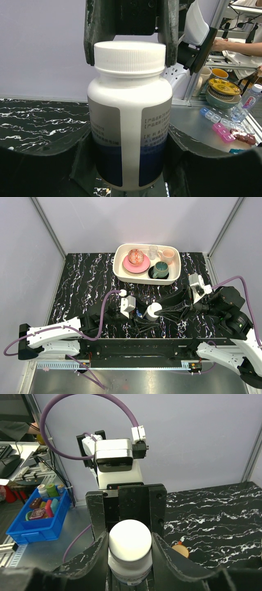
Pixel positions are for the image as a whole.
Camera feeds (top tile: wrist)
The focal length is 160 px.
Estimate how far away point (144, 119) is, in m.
0.080
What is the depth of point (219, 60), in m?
1.183
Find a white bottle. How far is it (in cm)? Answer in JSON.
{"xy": [128, 123], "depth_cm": 7.9}
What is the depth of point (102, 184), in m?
0.460
